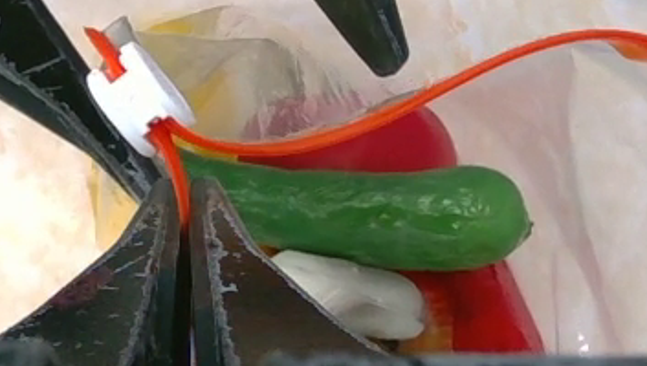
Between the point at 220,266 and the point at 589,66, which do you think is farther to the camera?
the point at 589,66

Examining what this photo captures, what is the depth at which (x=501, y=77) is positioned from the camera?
16.26 inches

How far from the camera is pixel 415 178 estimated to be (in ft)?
0.786

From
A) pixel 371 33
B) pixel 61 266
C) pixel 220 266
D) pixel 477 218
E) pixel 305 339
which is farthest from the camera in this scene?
pixel 61 266

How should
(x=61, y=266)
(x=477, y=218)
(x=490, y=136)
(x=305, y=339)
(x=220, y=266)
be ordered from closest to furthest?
(x=305, y=339) → (x=220, y=266) → (x=477, y=218) → (x=61, y=266) → (x=490, y=136)

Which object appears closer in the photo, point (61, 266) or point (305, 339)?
point (305, 339)

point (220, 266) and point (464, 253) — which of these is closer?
point (220, 266)

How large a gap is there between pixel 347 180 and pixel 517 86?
20.3 centimetres

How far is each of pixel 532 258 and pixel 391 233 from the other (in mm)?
192

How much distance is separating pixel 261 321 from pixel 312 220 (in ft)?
0.484

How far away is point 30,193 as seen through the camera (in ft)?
1.249

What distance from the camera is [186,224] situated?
12.8 centimetres

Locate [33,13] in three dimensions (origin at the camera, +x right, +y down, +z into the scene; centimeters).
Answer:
(-5.4, -3.2, 14.1)

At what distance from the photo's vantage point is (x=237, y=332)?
0.271ft

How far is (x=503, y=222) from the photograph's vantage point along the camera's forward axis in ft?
0.761

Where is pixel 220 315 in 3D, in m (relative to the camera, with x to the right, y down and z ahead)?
(-0.011, 0.014, 0.087)

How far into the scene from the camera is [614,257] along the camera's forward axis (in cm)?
41.1

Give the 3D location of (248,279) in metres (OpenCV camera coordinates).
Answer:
(-0.009, 0.012, 0.099)

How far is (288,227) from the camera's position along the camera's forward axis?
0.769ft

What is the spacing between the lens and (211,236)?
0.373 feet

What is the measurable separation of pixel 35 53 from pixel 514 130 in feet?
1.003

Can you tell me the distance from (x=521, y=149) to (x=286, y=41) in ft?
0.421

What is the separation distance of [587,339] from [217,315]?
350 mm
